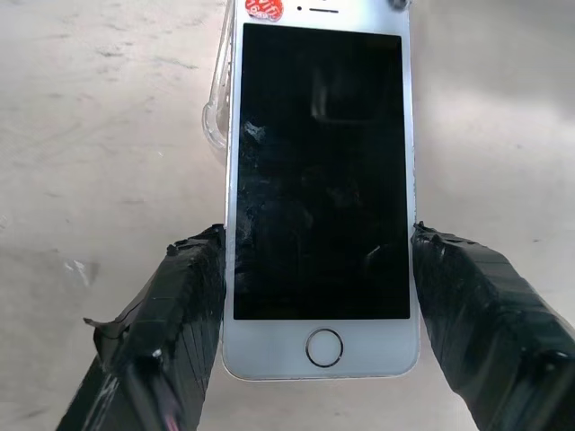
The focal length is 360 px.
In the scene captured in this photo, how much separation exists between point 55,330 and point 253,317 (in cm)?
6.1

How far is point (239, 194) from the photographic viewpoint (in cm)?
9.9

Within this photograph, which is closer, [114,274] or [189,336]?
[189,336]

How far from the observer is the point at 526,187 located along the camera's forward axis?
0.415ft

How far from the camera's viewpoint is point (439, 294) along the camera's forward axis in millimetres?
82

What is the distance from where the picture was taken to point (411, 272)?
0.321 ft

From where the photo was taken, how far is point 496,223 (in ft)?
0.41

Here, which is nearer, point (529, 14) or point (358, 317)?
point (358, 317)

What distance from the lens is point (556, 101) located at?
12.9cm

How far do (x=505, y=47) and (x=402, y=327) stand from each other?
11.0cm

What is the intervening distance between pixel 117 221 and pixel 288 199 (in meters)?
0.05

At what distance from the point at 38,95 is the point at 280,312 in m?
0.10

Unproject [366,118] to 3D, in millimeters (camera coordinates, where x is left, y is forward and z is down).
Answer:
(-24, 103, -28)

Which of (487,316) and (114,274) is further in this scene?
(114,274)

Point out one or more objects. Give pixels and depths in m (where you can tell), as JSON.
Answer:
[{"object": "red sticker", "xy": [262, 6]}, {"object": "white smartphone", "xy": [320, 179], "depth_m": 0.100}, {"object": "clear plastic phone case", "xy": [216, 108]}]

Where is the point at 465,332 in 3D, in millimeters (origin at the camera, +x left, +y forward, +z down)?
(-36, 69, 23)

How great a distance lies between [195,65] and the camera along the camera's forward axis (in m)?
0.11

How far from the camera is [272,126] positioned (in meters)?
0.10
